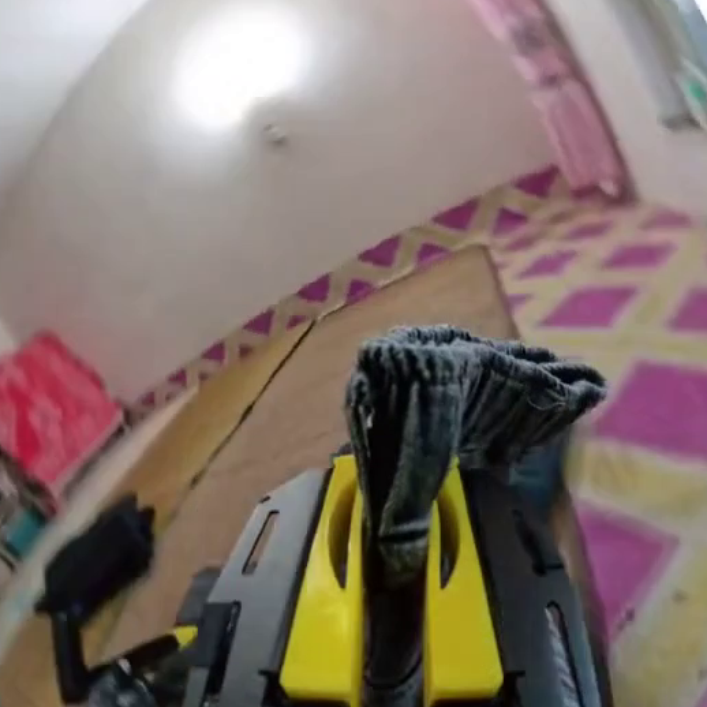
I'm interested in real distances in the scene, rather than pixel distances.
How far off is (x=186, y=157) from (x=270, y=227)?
62.9 cm

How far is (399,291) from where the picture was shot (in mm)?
1619

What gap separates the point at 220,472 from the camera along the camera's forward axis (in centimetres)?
98.8

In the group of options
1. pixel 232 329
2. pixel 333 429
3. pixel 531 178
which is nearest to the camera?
pixel 333 429

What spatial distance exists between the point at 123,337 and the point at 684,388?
2.951 m

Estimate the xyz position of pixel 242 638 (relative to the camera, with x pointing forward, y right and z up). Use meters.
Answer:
(0.056, -0.022, -0.050)

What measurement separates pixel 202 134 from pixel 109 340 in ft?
5.110

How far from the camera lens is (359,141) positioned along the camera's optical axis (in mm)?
1722

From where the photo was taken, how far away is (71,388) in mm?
2531

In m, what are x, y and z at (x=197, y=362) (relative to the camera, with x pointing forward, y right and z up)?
(2.446, -1.018, -0.023)

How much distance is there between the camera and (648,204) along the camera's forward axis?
3.737 feet

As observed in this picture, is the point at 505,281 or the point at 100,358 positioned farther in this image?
the point at 100,358

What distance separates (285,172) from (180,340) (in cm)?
122.8

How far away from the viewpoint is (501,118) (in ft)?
5.086

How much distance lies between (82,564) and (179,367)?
188.5 centimetres

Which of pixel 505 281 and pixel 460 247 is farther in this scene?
pixel 460 247

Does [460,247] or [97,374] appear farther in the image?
[97,374]

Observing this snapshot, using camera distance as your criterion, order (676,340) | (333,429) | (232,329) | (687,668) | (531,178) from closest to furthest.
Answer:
1. (687,668)
2. (676,340)
3. (333,429)
4. (531,178)
5. (232,329)

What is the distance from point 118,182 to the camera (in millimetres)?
2018

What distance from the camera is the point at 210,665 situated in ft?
0.170

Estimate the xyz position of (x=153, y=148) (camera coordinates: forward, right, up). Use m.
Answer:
(1.895, -1.099, 1.181)

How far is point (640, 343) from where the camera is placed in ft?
1.760

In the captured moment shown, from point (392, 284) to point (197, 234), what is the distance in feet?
3.715
